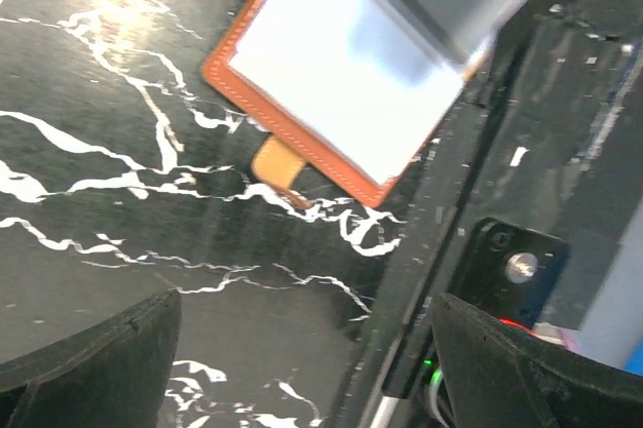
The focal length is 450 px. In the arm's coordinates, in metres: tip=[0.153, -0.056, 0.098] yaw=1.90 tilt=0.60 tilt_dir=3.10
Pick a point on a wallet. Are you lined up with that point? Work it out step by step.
Wallet: at (320, 67)
Going straight down, the gripper lands at: (266, 234)
Error right in the image ≈ 0.025 m
Error up in the image ≈ 0.078 m
Image right, in the arm's axes = (cos(yaw), sin(yaw)) = (cos(1.90), sin(1.90)) = (-0.323, 0.946)
Image up, in the arm's axes = (-sin(yaw), cos(yaw)) = (-0.946, -0.323)
Move = error right × image right + error up × image up = 0.025 × (-0.323, 0.946) + 0.078 × (-0.946, -0.323) = (-0.082, -0.002) m
Target = tip + move = (0.153, -0.056) + (-0.082, -0.002) = (0.071, -0.058) m
Distance to move = √((-0.082)² + (-0.002)²) = 0.082 m
Lined up (within 0.02 m)? 0.082 ≥ 0.02, so no
